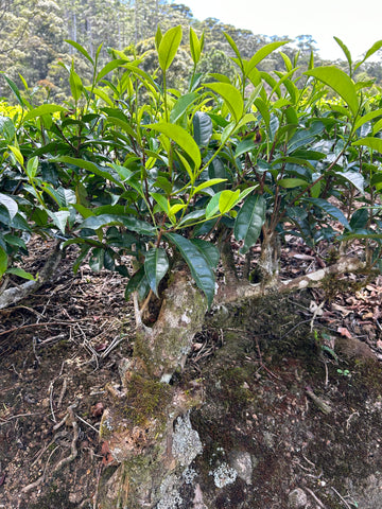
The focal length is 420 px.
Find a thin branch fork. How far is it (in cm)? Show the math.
Location: (287, 284)
Endpoints: (214, 301), (365, 264)
Size in the image = √((365 - 214)² + (301 - 264)²) = 155 px
Physical size ≈ 29.0 cm
Distance = focal length × physical size / size in the image = 420 × 29.0 / 155 = 78.6 cm
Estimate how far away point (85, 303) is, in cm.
105.2
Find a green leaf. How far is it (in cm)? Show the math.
Location: (118, 221)
Endpoints: (84, 221), (154, 228)
Size in the image = √((154 - 84)² + (228 - 221)²) = 70 px
Physical size ≈ 9.6 cm
Distance = focal length × physical size / size in the image = 420 × 9.6 / 70 = 57.6 cm
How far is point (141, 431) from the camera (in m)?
0.620
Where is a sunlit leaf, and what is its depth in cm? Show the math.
Location: (195, 264)
Endpoints: (176, 233), (213, 295)
Size in the image = √((213 - 176)² + (295 - 233)²) = 72 px
Physical size ≈ 9.6 cm
Distance = focal length × physical size / size in the image = 420 × 9.6 / 72 = 56.0 cm
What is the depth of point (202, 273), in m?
0.559
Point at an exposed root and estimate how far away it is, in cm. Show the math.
Location: (72, 443)
Endpoints: (59, 469), (72, 408)
Size in the image = √((72 - 59)² + (469 - 408)²) = 62 px
Physical size ≈ 10.8 cm
Distance = focal length × physical size / size in the image = 420 × 10.8 / 62 = 73.2 cm
